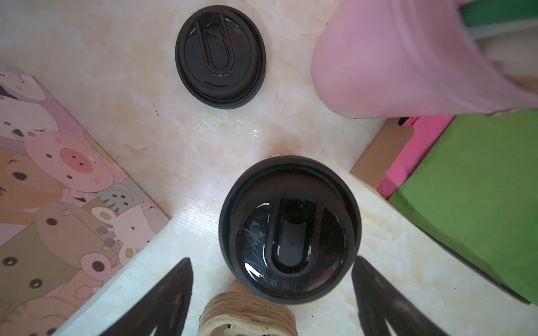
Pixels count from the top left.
Give me the in-plane correction for aiming the gripper at the lidded cup near (289, 230). Use inches.
Right 0.4 inches, up 0.4 inches.
How far must you still advance to be level with the lidded cup near (289, 230)? Use inches.
0.5 inches.
